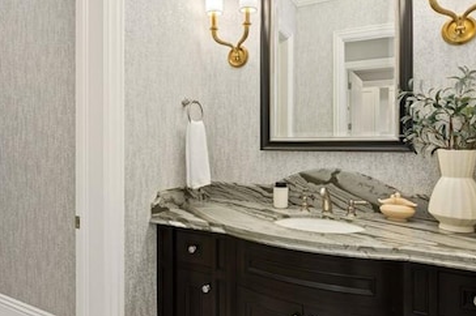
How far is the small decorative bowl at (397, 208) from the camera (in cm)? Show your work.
Opposite edges: (379, 206), (417, 206)
Real span: about 17.4 cm
Span in the image = 417 - 379 = 38 px
Focal length: about 350 px
Distance from the camera = focal length * real span / span in the image = 350 * 17.4 / 38 = 160.3 cm
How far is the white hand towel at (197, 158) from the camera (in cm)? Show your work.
Opposite edges: (196, 120), (198, 188)
Real span: about 38.7 cm
Span in the image = sqrt((198 - 196)^2 + (188 - 120)^2) = 68 px
Distance from the camera = focal length * real span / span in the image = 350 * 38.7 / 68 = 199.2 cm
